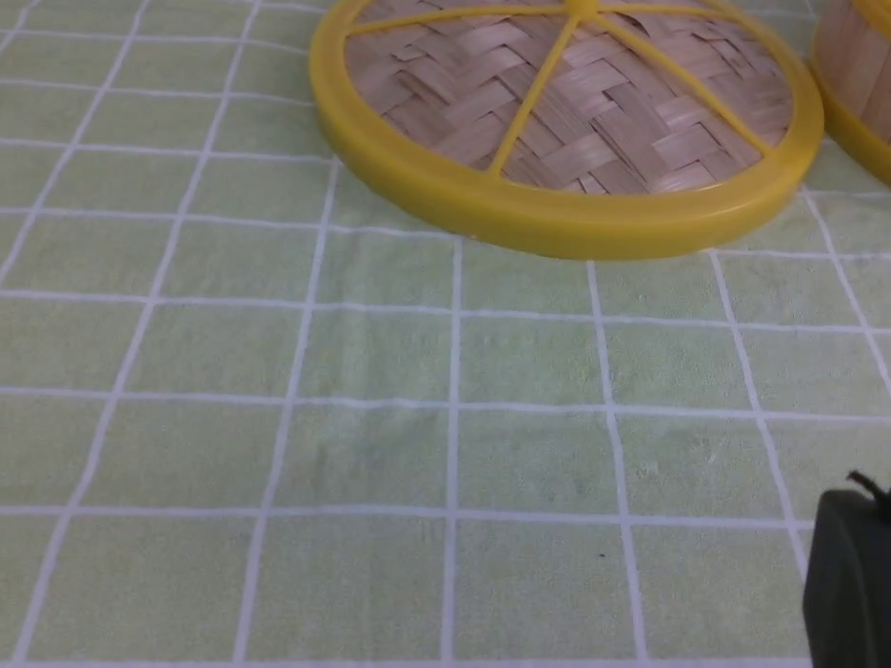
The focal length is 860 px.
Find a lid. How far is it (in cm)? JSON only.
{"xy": [526, 100], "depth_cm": 31.9}
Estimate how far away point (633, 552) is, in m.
0.226
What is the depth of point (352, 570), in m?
0.213
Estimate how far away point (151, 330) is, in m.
0.258
